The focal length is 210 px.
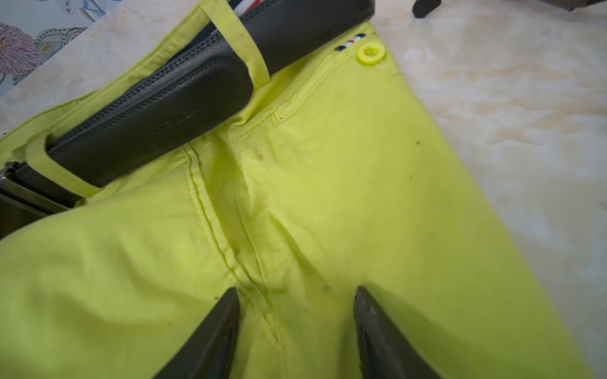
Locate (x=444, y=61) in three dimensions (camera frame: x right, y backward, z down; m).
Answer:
(0.122, -0.175, -0.092)

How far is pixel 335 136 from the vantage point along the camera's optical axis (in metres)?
0.123

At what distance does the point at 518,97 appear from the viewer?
14.6 cm

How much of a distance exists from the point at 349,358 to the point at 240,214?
0.082 metres

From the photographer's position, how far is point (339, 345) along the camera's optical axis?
88 mm

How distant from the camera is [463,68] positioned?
0.548ft

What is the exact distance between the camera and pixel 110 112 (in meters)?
0.136

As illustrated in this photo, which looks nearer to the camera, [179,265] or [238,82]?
[179,265]

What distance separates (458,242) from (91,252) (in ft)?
0.596

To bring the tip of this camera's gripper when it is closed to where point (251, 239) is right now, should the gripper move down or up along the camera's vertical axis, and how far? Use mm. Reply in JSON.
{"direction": "up", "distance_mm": 22}

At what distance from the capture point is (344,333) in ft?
0.294

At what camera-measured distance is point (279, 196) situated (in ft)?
0.388

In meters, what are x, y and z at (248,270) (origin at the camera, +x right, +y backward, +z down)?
(-0.024, -0.105, 0.041)

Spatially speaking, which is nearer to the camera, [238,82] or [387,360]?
[387,360]

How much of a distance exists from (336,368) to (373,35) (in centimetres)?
17.7

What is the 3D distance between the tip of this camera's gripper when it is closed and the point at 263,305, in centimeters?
1.6

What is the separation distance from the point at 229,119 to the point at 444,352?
6.41 inches

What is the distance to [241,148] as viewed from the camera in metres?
0.139

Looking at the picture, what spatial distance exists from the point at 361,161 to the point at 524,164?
10.4cm

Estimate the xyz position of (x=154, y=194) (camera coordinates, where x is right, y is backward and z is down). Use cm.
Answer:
(-8.7, -12.9, 0.7)

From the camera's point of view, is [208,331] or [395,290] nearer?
[208,331]

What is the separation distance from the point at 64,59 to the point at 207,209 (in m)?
0.503

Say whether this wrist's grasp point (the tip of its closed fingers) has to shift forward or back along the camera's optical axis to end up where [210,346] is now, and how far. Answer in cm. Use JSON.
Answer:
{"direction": "back", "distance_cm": 3.0}

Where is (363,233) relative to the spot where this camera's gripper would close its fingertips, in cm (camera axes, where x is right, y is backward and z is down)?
(3.1, -0.6, -2.8)

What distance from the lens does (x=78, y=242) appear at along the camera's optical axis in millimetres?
120

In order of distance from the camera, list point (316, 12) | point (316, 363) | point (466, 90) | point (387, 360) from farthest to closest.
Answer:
point (466, 90)
point (316, 12)
point (316, 363)
point (387, 360)

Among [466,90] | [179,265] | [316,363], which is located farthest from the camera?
[466,90]
